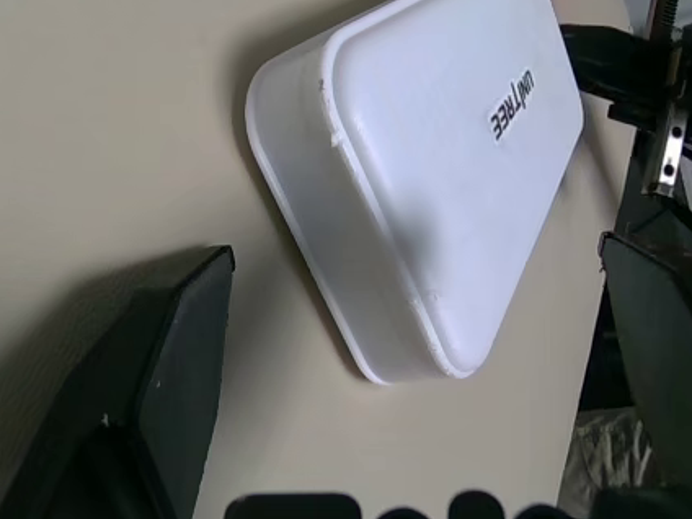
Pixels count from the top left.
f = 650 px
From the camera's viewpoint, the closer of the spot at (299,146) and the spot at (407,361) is the spot at (299,146).
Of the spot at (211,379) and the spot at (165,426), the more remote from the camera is the spot at (211,379).
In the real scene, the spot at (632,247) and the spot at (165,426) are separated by 8 centimeters, point to point.
